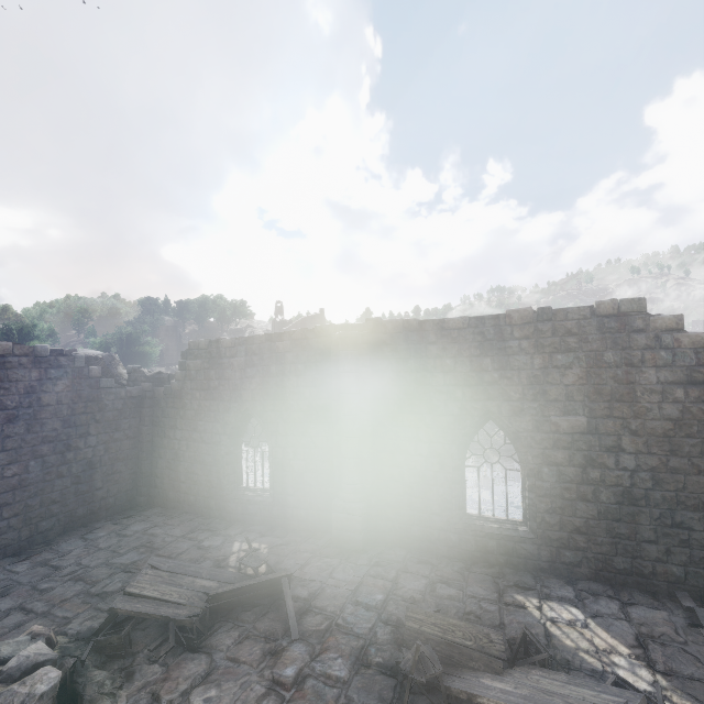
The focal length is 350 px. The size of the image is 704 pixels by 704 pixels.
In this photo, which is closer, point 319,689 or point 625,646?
point 319,689

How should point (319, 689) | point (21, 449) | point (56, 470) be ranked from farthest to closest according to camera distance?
point (56, 470), point (21, 449), point (319, 689)

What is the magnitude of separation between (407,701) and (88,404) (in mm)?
13505

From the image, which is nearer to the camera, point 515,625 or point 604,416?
point 515,625

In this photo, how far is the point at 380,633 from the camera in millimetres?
7246

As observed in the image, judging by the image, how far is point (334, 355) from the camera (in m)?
11.3

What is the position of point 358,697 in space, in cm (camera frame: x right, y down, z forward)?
(10, 573, 583)

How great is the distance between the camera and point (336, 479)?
444 inches

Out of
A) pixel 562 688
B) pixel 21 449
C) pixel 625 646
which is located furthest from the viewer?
pixel 21 449

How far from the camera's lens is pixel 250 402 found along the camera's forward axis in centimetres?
1295

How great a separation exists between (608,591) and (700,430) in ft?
14.2

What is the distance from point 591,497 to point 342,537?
22.3 feet

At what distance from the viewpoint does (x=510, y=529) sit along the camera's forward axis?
9.50 meters

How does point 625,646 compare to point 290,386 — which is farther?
point 290,386

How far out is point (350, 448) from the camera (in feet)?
35.6

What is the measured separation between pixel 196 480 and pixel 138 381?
5005mm

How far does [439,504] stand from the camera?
10250 mm

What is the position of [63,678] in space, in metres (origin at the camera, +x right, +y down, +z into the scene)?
(-4.83, 5.45, 5.88)

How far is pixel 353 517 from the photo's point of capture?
10.5 metres

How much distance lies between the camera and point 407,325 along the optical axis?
35.0 feet

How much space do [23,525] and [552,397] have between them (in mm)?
16420

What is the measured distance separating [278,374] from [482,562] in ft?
27.8

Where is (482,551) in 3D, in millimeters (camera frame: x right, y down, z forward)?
(3608, 5526, 9742)
